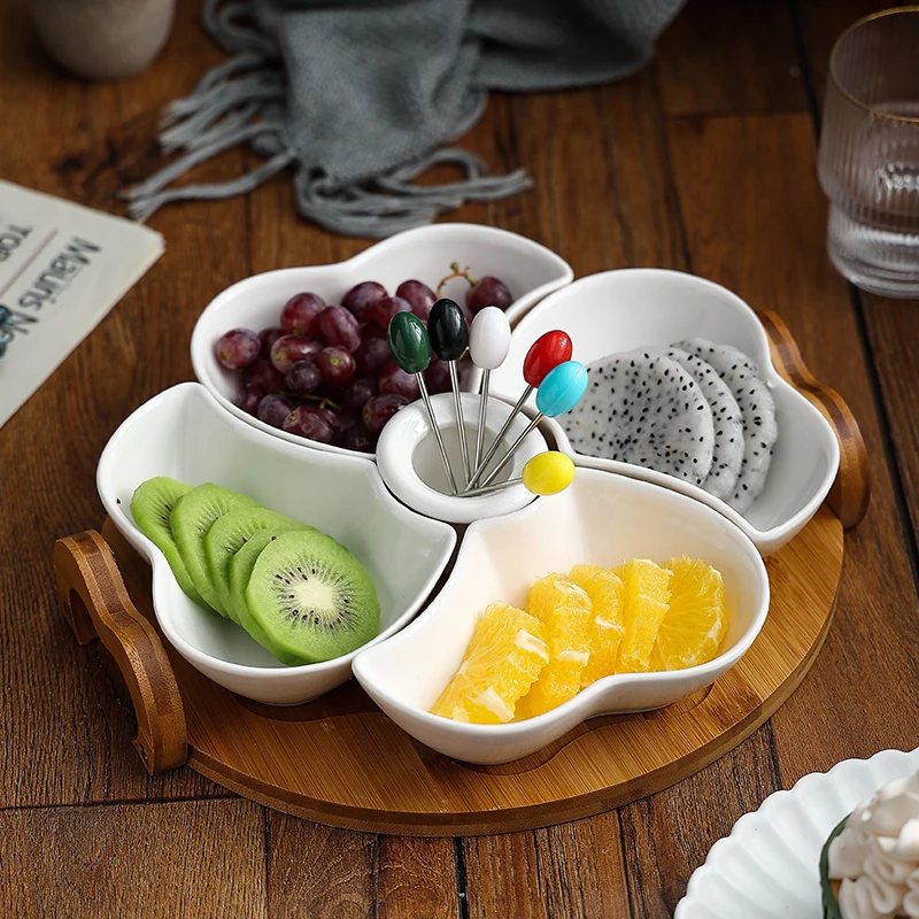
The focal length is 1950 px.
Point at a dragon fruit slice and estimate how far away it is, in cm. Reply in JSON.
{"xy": [749, 411], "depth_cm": 79.0}
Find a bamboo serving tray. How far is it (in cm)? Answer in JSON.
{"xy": [410, 773], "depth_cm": 71.9}
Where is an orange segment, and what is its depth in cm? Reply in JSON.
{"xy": [495, 667], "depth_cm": 69.7}
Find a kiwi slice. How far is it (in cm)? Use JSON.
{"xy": [311, 599], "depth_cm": 73.0}
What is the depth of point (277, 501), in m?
0.781
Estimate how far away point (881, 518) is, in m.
0.825
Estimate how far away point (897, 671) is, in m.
0.766
